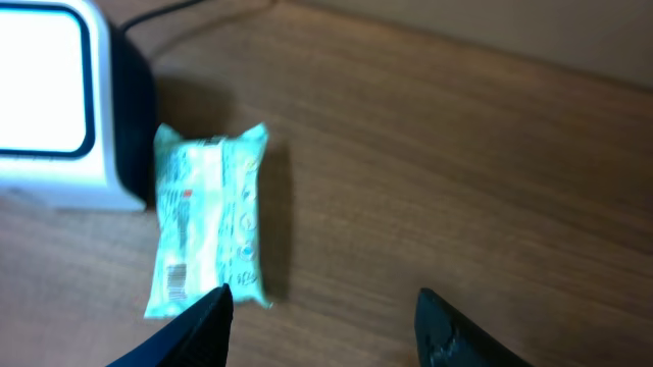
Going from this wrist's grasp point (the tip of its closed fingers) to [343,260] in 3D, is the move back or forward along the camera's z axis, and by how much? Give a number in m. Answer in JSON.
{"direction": "forward", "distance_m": 0.148}

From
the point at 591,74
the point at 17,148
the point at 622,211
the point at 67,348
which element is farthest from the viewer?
the point at 591,74

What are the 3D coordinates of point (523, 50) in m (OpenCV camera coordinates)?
(0.165, -0.109, 0.270)

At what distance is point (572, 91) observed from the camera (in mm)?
271

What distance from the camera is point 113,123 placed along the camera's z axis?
0.635 feet

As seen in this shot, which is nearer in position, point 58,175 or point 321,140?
point 58,175

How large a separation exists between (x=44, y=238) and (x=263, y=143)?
0.585 feet

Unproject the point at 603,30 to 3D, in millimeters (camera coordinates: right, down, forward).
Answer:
(196, -107, 230)

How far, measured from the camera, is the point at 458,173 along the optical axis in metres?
0.256

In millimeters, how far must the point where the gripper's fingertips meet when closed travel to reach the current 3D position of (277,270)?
152

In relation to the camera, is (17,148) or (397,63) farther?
(397,63)

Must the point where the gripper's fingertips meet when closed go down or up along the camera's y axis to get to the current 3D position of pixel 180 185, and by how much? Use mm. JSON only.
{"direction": "up", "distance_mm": 33}

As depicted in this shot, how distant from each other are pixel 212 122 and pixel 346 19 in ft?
0.465

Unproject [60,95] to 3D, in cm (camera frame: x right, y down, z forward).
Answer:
(-14.8, -4.9, 18.4)

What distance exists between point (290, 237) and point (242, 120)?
0.325 ft

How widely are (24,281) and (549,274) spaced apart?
0.383 meters

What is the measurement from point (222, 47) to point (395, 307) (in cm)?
24.6

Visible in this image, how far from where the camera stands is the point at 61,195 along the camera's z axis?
212 millimetres

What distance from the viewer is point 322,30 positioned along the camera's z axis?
0.278 metres

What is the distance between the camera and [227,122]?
0.261 metres

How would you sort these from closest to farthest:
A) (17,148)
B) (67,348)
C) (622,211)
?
(17,148), (67,348), (622,211)

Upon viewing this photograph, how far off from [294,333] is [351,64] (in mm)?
212

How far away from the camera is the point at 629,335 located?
9.28 inches

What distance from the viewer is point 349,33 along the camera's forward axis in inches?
10.92

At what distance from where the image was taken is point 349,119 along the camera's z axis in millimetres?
263

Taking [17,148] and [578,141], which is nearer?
[17,148]

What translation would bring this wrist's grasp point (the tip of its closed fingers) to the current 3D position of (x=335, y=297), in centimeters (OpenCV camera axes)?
(0.9, 4.8, 14.3)
